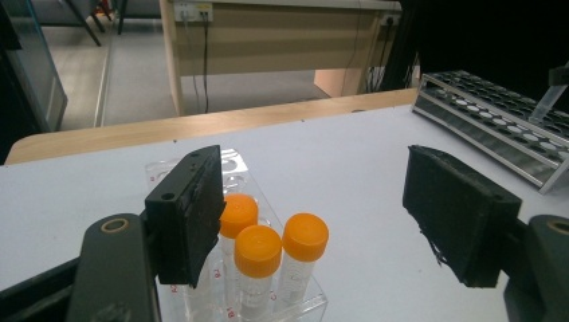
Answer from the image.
point (x=411, y=227)-point (x=267, y=138) closer to camera	Point (x=411, y=227)
point (x=463, y=105) range from camera	464mm
distance camera to point (x=317, y=163)	386mm
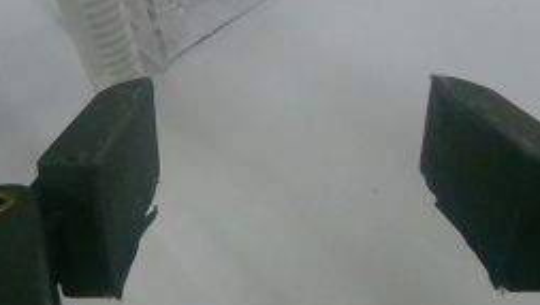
point (x=107, y=214)-point (x=419, y=43) closer to camera	Point (x=107, y=214)
point (x=257, y=146) range from camera	221mm
distance camera to point (x=297, y=73)	248mm
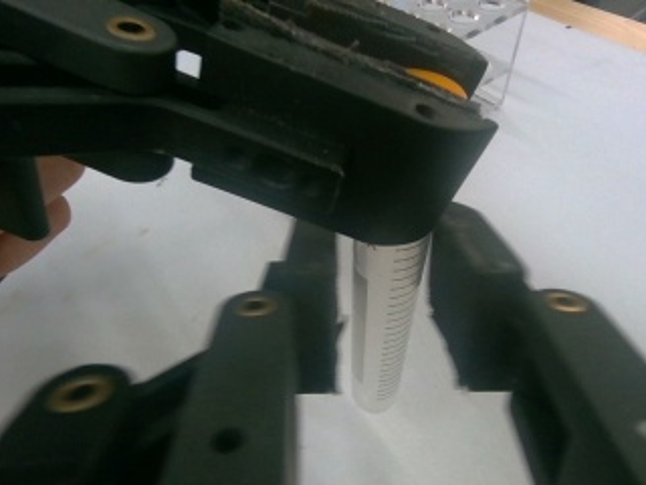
point (x=572, y=89)-point (x=511, y=227) closer to camera	Point (x=511, y=227)
point (x=148, y=423) range from camera	60mm
distance camera to point (x=616, y=124)	280mm
